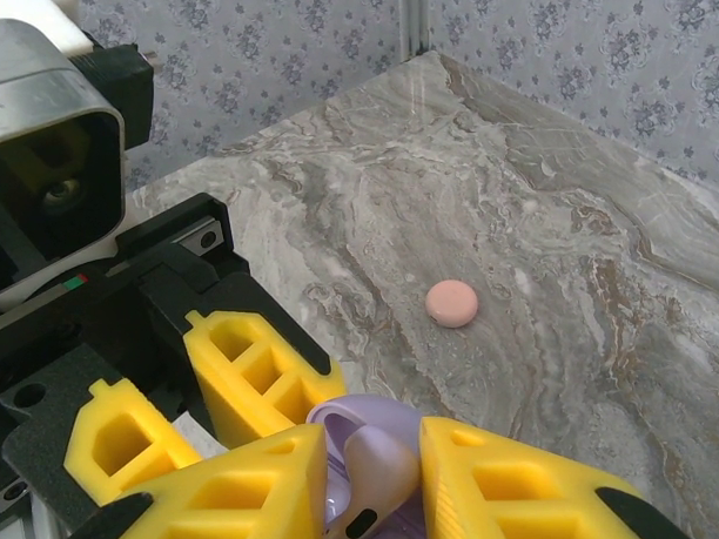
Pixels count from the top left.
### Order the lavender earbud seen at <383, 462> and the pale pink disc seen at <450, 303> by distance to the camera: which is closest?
lavender earbud

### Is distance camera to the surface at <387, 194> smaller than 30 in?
yes

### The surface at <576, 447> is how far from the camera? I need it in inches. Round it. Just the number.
14

